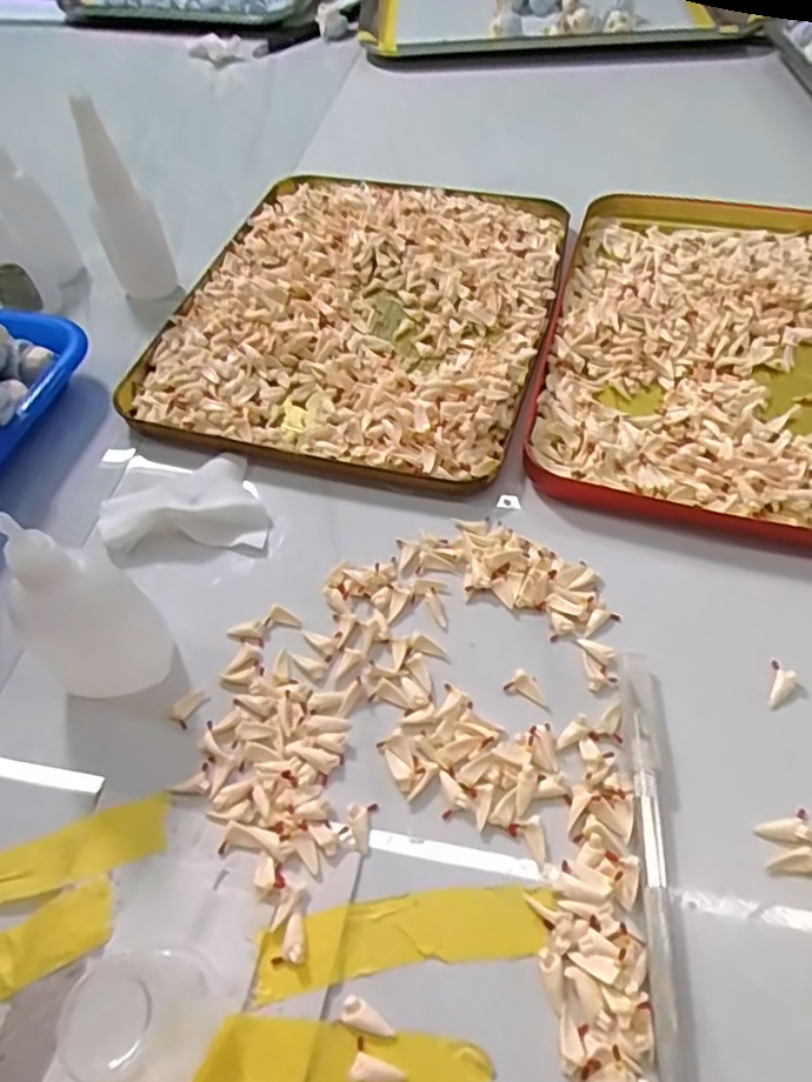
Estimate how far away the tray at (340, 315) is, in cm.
38.6
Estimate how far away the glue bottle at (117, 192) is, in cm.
37.9
